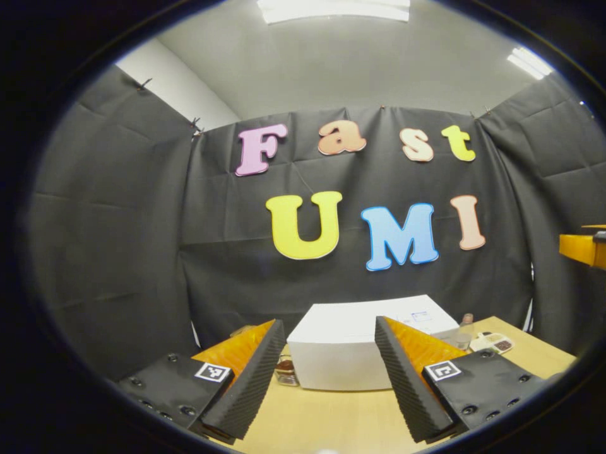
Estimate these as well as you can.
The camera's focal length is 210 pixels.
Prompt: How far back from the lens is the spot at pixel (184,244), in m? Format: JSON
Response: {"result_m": 0.910}

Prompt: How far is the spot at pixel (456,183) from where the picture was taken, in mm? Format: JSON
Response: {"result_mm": 841}

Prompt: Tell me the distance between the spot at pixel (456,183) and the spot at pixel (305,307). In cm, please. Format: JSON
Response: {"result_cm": 106.8}

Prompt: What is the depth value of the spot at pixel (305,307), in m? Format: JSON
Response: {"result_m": 0.833}

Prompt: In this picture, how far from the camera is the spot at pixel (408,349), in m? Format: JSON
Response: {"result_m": 0.083}

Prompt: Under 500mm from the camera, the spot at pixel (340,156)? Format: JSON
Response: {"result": false}

